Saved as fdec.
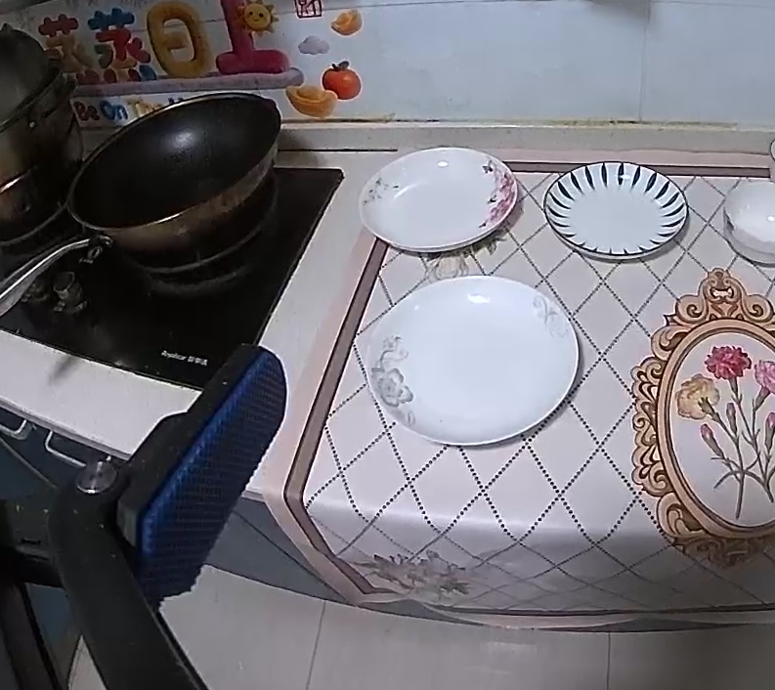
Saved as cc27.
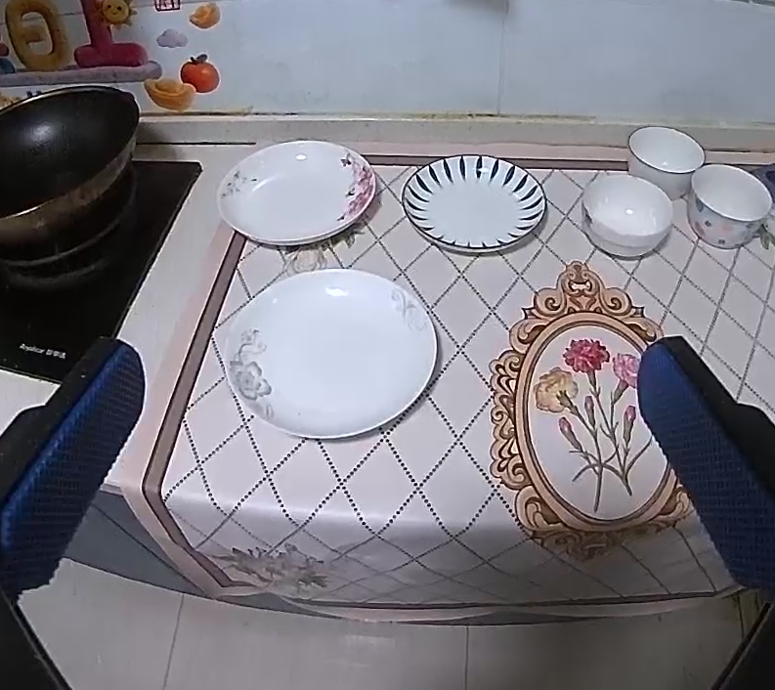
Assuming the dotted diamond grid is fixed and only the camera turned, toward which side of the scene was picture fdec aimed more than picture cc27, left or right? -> left
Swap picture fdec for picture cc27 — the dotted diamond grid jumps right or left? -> left
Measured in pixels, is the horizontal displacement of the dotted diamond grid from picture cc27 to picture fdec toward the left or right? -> right
